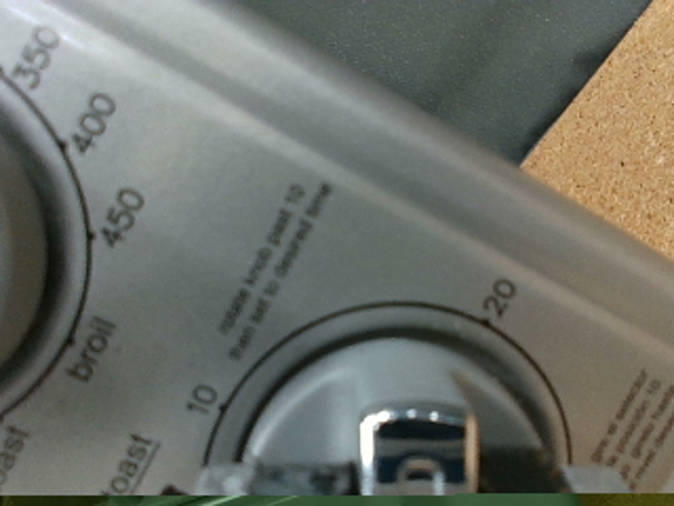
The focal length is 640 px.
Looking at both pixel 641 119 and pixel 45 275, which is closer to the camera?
pixel 45 275

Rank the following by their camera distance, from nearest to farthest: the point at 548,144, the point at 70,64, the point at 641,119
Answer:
1. the point at 70,64
2. the point at 641,119
3. the point at 548,144

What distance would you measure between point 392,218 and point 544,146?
0.272 meters

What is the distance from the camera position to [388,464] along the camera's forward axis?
6.1cm

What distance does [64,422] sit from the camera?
0.069m

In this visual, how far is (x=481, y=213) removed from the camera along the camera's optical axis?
7.2cm

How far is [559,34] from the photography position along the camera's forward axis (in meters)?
0.325

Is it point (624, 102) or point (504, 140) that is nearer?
point (624, 102)

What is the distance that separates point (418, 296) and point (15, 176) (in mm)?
43

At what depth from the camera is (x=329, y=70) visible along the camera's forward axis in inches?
2.70

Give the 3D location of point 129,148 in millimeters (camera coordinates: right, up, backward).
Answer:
(-22, 10, -66)

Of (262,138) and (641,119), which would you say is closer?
(262,138)

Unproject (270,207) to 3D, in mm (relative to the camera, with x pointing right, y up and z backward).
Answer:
(-8, 5, -68)

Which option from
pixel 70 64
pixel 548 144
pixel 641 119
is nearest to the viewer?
pixel 70 64

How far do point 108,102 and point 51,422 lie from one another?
34 millimetres

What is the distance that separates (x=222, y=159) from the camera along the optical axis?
0.067 meters

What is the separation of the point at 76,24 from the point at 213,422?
0.044 meters

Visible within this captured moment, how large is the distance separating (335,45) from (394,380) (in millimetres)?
287

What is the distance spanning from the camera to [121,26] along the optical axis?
64mm

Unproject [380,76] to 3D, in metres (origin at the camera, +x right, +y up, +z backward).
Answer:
(0.017, 0.090, -0.334)

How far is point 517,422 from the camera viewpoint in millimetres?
72

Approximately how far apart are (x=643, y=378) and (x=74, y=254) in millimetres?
66

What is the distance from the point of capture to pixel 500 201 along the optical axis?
2.83 inches
